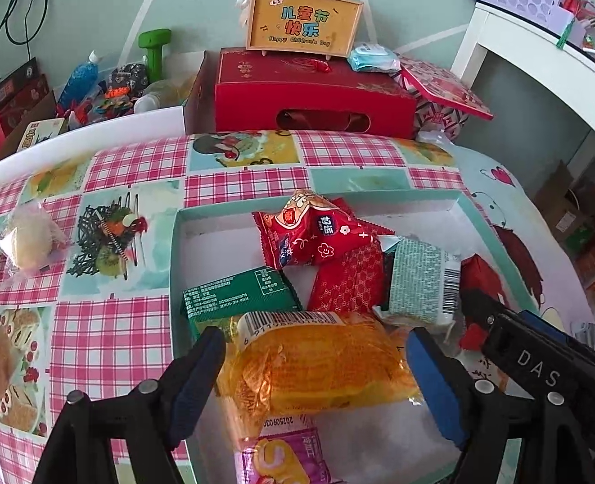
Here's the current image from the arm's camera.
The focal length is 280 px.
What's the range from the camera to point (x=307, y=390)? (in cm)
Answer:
10.6 cm
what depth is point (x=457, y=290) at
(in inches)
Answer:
6.5 in
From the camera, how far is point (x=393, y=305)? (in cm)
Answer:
16.1 cm
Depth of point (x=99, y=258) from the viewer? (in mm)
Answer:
201 mm
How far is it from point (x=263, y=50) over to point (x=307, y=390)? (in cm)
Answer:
54.1 cm
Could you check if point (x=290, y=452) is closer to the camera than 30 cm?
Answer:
yes
